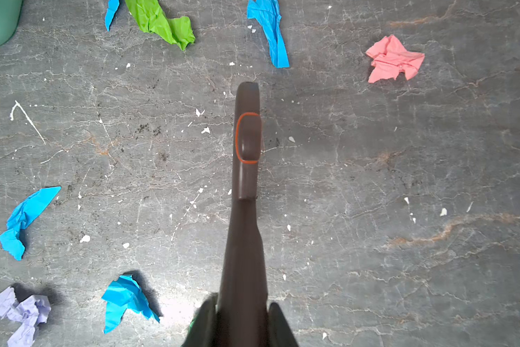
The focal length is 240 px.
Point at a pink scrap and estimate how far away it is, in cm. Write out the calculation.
Position in the image: (394, 60)
Endpoints: (373, 59), (424, 55)
Size in the image = sqrt((424 - 373)^2 + (59 - 55)^2) = 51 px
Actual size: about 6.3 cm
Depth = focal length * actual size / size in the image = 240 * 6.3 / 51 = 29.6 cm
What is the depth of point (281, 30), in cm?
31.5
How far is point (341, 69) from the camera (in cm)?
31.0
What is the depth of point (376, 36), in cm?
31.3
